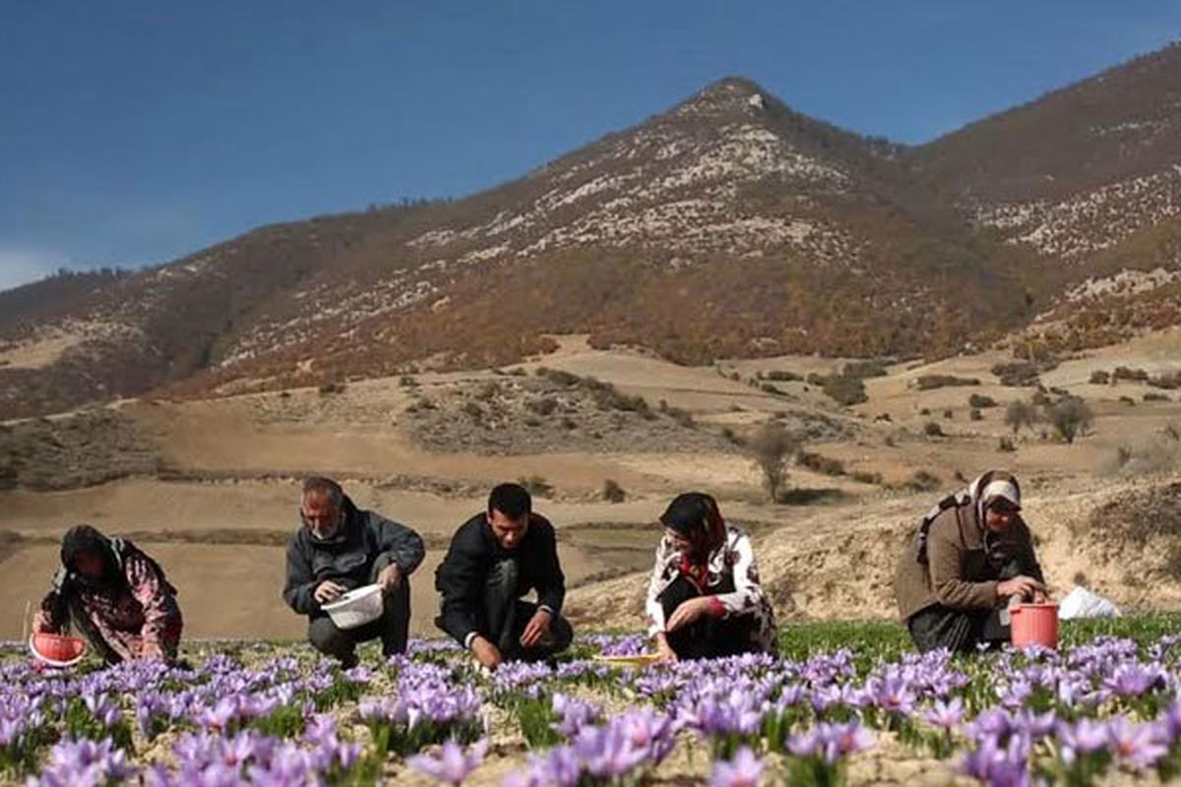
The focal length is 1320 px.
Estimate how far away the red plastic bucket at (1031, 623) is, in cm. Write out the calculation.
Edge pixels: (1009, 625), (1058, 625)
True span ≈ 28.0 cm
Span in the image = 1058 − 1009 = 49 px
Distance = focal length × true span / span in the image = 1320 × 28.0 / 49 = 754.3 cm
